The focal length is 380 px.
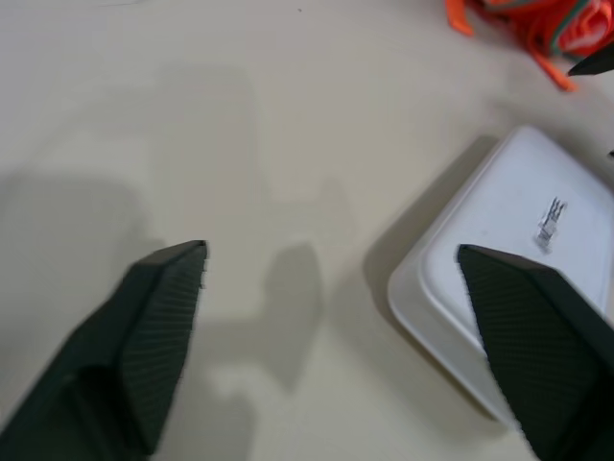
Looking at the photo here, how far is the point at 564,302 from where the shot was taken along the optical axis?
6.7cm

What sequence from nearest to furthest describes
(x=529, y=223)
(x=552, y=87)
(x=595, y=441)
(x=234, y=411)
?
(x=595, y=441) < (x=234, y=411) < (x=529, y=223) < (x=552, y=87)

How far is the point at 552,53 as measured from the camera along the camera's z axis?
1.098 ft

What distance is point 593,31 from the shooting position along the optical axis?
31.0 cm

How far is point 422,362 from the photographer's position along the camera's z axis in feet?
0.517

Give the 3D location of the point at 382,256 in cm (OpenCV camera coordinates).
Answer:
(3.5, 1.2, 17.6)

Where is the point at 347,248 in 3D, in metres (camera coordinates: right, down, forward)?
(0.018, 0.007, 0.173)

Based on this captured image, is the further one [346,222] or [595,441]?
[346,222]

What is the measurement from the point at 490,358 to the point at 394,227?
0.350 ft

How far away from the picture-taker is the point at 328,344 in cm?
14.9

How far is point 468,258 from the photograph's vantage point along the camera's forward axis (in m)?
0.098

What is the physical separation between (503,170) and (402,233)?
63 mm

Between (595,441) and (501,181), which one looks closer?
(595,441)

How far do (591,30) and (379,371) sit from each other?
343 mm

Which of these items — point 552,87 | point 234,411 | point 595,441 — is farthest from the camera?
point 552,87

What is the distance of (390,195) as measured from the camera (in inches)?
7.72

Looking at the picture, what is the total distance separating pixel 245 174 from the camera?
17.1 cm

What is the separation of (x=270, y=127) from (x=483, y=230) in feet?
0.364

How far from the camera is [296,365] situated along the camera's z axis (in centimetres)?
14.0

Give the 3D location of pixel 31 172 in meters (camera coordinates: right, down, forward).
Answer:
(-0.103, -0.022, 0.139)

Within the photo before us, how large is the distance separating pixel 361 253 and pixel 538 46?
1.001 ft

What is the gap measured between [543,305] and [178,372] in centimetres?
7.2

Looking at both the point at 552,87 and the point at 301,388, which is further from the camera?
the point at 552,87
